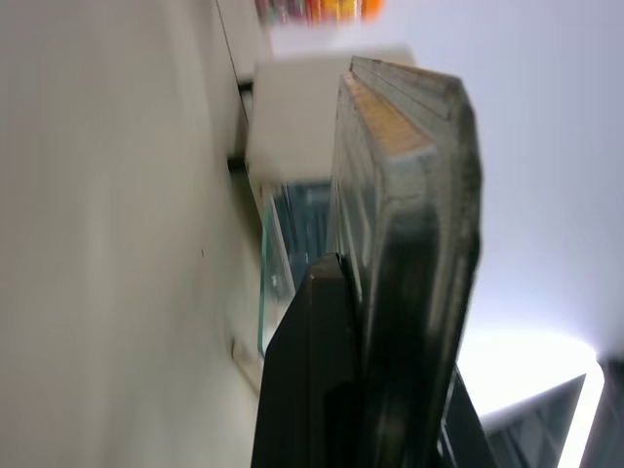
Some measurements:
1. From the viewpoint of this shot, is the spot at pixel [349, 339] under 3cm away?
No
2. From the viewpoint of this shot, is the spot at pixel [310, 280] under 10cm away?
Yes
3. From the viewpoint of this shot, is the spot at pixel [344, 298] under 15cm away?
Yes
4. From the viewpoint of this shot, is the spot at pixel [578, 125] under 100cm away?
Yes
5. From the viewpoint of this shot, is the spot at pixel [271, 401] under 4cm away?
No
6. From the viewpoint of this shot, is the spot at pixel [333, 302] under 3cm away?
No
